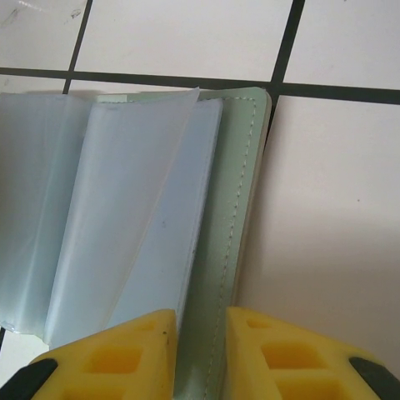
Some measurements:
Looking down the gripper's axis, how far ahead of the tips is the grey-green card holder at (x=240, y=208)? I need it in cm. 1.6 cm
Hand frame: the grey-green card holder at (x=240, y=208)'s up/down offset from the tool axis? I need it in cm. 2.9 cm up
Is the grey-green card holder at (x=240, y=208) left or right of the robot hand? right
